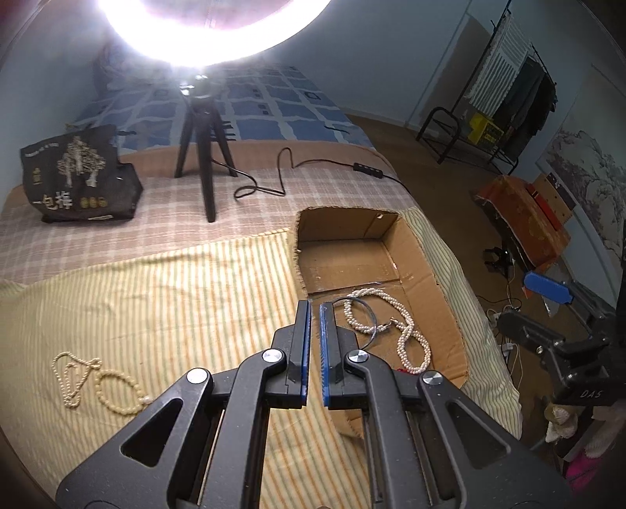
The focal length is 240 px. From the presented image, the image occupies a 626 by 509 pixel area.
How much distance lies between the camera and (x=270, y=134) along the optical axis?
0.538 m

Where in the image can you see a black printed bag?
(78, 176)

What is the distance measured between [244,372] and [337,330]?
43 mm

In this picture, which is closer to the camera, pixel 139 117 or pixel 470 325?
pixel 470 325

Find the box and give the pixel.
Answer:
[438, 298]

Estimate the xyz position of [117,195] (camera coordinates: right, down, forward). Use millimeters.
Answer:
(-268, -70, 243)

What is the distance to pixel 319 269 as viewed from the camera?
12.39 inches

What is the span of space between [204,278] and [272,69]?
1204 millimetres

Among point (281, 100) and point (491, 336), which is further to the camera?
point (281, 100)

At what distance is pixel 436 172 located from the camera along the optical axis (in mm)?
1473

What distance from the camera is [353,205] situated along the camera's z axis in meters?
0.430

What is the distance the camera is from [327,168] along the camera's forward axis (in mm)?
480

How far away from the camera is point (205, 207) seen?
324 mm

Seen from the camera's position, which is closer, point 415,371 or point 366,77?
point 415,371

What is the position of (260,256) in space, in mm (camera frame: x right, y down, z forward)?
(-69, 12, 310)

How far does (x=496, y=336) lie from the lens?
2.332ft

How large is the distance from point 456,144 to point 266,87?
80.12 inches

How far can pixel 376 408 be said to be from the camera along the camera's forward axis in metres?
0.054

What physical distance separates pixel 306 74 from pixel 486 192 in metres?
1.459
